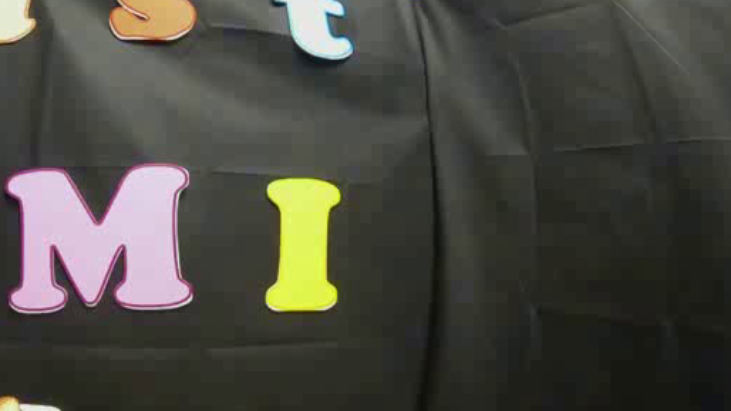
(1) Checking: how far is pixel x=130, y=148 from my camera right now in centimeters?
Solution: It's about 83.3 cm away.
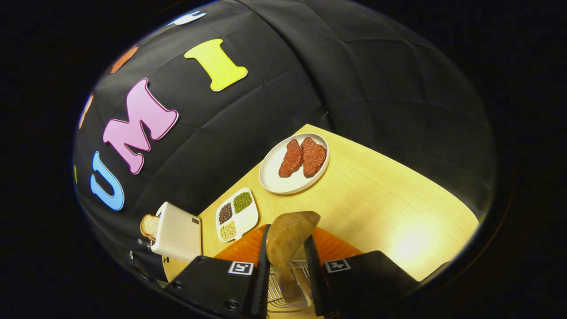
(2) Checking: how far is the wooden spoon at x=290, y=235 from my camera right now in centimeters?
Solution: It's about 8.4 cm away.
